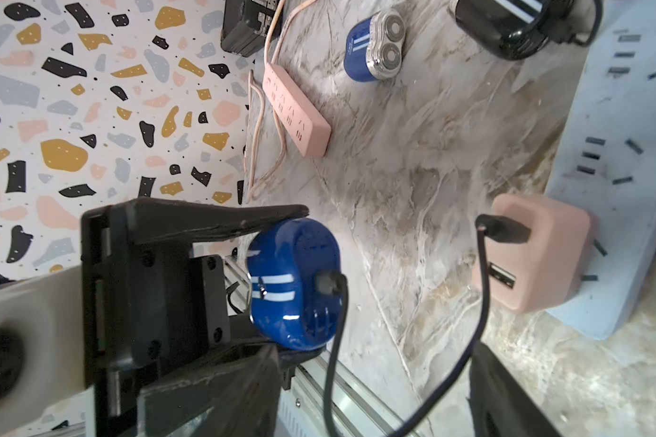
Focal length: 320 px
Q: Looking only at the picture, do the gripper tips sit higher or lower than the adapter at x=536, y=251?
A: The gripper tips are lower in the picture.
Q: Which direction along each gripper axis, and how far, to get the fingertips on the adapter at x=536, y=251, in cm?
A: 5.7 centimetres to the right, 1.5 centimetres up and 2.9 centimetres forward in the gripper frame.
